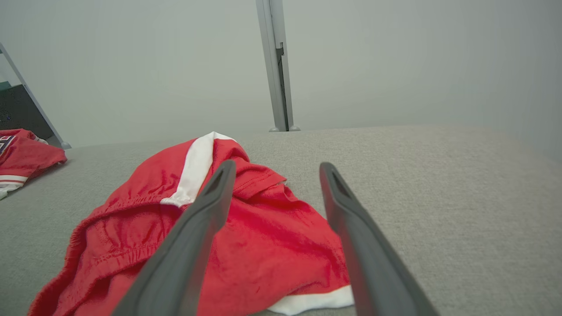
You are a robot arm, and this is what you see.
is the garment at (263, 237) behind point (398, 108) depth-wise no
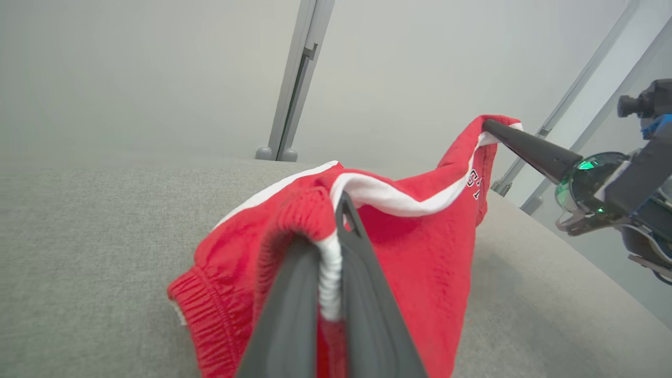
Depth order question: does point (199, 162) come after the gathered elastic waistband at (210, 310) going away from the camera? yes
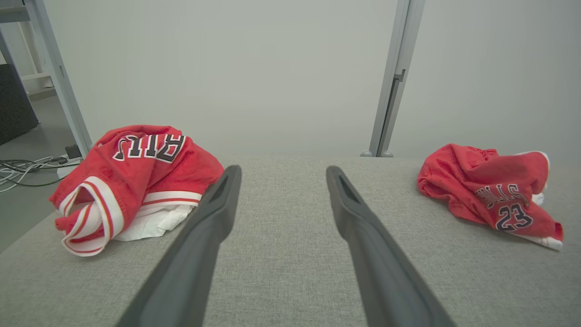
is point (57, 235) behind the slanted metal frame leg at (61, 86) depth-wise no
